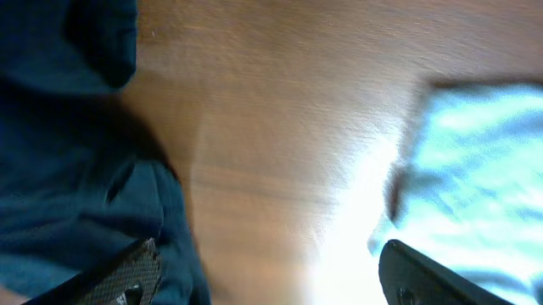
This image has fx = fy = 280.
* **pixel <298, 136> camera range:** 155 millimetres
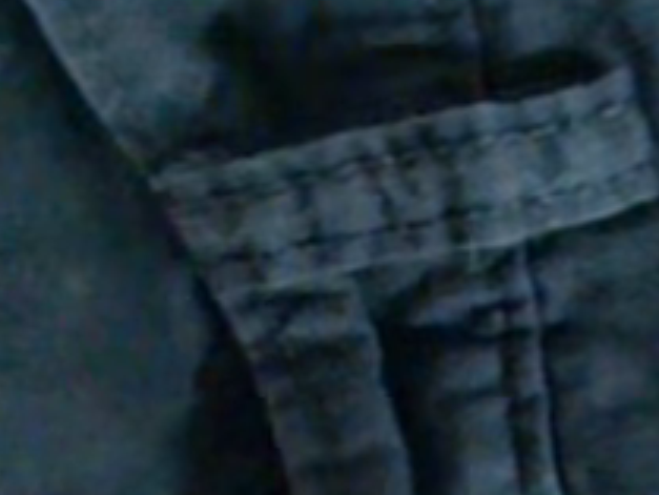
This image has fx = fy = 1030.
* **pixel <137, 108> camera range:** 105 millimetres
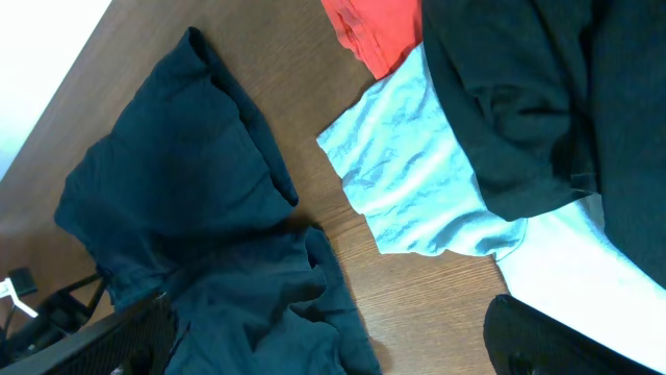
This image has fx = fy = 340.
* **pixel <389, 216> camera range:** 324 millimetres
